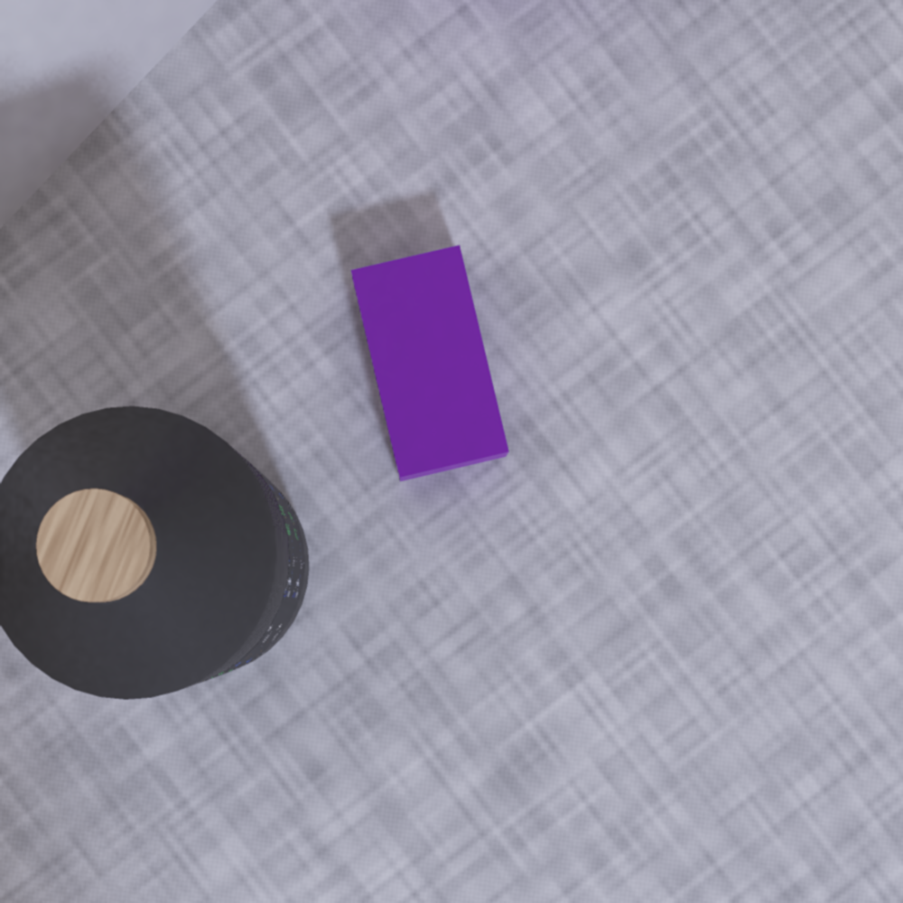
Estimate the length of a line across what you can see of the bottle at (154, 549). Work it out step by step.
Actual span ≈ 8.6 cm
Edges: (154, 408), (154, 696)
Span in pixels = 696 − 408 = 288 px
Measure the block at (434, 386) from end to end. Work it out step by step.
Actual span ≈ 8.5 cm
Edges: (405, 258), (454, 468)
Span in pixels = √((454 − 405)² + (468 − 258)²) = 216 px
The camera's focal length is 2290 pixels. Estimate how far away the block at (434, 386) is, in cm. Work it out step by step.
Distance = focal length × actual span / span in pixels = 2290 × 8.5 / 216 = 90.1 cm
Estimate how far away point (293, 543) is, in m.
0.794
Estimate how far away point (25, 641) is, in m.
0.675
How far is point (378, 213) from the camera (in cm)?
92.8
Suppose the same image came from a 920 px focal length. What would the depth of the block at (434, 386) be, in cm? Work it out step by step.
Distance = focal length × actual span / span in pixels = 920 × 8.5 / 216 = 36.2 cm
